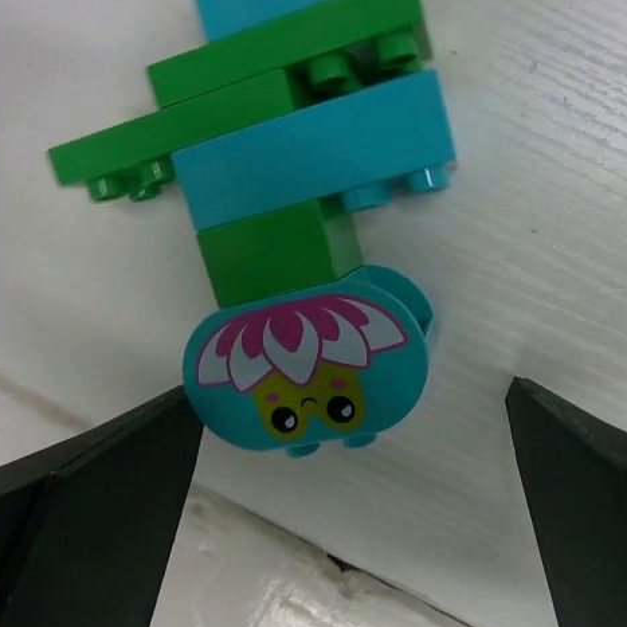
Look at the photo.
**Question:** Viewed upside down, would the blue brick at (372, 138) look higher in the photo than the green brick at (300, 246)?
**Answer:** no

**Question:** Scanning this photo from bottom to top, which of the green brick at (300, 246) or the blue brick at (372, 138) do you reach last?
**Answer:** the blue brick

